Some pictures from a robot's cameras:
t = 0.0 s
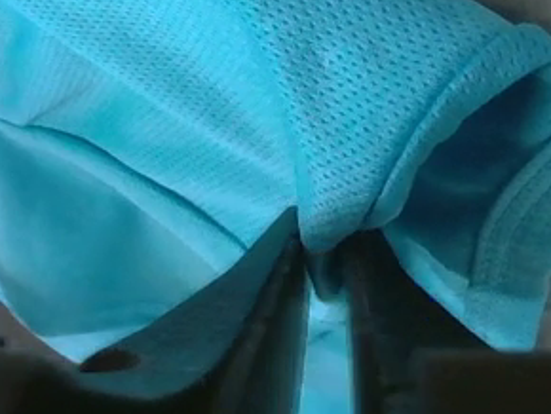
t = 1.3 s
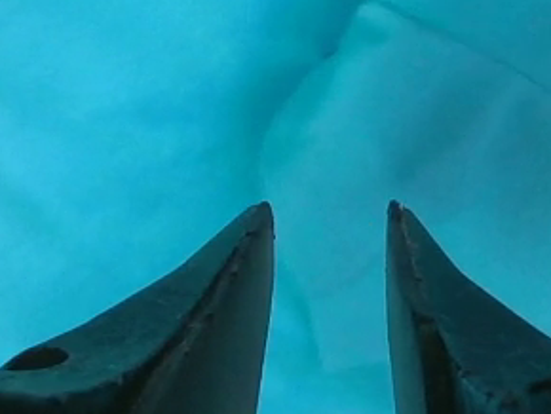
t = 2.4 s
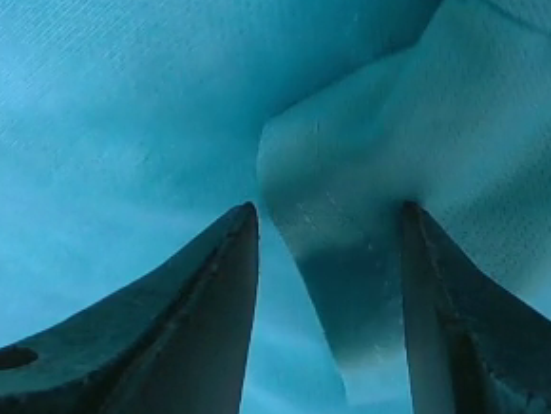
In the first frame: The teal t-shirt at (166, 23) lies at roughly 13.3 centimetres from the camera.
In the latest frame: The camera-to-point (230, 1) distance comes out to 12.6 centimetres.
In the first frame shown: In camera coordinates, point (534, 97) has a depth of 10.4 centimetres.
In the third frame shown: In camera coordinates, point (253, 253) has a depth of 14.8 centimetres.
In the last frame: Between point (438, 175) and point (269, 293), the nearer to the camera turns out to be point (438, 175).
